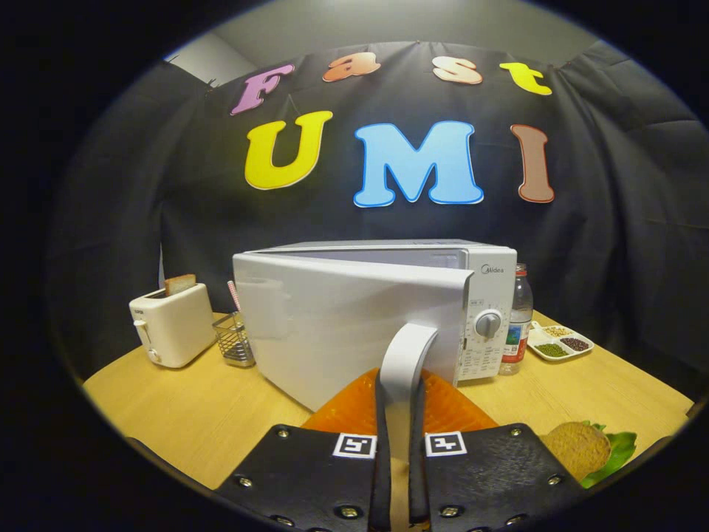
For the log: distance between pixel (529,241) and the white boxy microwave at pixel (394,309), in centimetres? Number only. 64
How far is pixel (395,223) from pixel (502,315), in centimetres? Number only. 41
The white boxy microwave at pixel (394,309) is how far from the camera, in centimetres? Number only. 13
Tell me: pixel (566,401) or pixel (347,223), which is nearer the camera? pixel (566,401)
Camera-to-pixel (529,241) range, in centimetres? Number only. 55
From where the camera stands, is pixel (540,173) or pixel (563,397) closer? pixel (563,397)
